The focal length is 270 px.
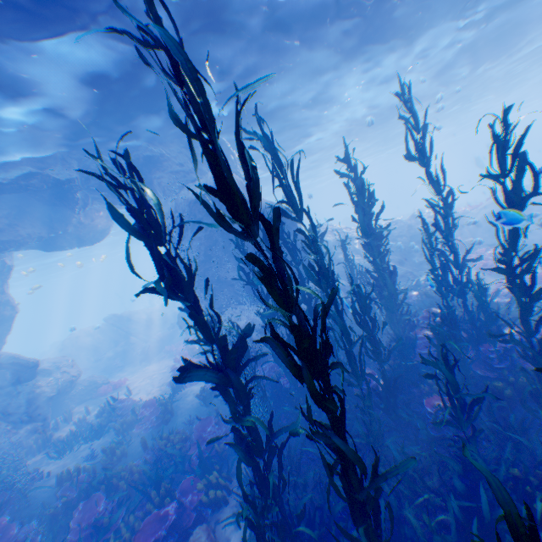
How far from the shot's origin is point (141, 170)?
14.3 metres

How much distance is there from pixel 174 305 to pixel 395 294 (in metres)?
30.1

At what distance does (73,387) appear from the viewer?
17.1 m

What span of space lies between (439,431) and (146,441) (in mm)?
9742

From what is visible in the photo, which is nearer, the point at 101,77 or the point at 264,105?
the point at 101,77

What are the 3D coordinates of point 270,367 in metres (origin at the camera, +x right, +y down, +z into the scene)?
(-0.02, 3.95, 11.12)

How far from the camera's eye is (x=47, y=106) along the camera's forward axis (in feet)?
30.0

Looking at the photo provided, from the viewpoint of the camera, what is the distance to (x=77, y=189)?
12641 millimetres

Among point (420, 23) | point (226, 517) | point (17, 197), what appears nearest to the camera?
point (226, 517)

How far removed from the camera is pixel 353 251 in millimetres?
18234

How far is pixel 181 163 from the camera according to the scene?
14.6 m

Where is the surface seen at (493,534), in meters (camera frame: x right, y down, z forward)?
(3.33, 3.95, 4.06)

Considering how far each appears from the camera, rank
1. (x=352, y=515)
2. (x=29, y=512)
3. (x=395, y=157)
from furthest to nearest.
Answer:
(x=395, y=157)
(x=29, y=512)
(x=352, y=515)

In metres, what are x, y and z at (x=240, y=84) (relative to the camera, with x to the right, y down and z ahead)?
(-1.30, -8.08, 11.73)

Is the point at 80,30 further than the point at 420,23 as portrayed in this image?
No

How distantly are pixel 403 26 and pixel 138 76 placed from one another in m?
11.2

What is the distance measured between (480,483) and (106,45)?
13.2 metres

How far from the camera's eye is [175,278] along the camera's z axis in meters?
3.93

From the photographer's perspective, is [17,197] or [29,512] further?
[17,197]

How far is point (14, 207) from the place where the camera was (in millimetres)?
13516

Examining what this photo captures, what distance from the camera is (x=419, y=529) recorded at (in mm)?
4484

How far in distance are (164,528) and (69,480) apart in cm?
492

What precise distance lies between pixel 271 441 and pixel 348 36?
1435 centimetres
